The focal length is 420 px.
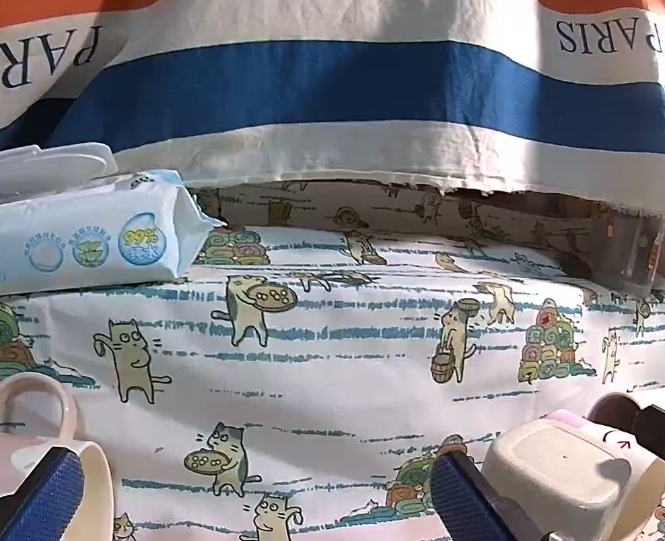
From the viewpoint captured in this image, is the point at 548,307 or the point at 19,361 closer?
the point at 19,361

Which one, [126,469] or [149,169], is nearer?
[126,469]

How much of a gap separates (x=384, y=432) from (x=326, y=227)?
0.653 ft

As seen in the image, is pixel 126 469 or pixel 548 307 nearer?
pixel 126 469

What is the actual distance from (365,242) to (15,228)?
25.6 cm

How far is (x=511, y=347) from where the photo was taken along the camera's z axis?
0.903ft

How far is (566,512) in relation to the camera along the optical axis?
0.12 meters

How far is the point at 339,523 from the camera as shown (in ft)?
0.76

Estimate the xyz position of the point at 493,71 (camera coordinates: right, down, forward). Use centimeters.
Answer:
(12.7, -15.2, 27.2)

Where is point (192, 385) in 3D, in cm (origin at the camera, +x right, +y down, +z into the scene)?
(-7.5, 6.2, 20.7)

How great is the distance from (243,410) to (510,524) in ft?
0.57

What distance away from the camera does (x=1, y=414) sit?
0.17 m

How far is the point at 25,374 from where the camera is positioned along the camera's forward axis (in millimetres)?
170

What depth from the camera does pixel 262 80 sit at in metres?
0.26

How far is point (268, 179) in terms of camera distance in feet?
0.95

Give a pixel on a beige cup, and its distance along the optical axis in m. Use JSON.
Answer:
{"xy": [554, 479], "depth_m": 0.132}

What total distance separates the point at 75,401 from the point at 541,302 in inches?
12.61

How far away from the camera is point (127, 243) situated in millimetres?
184
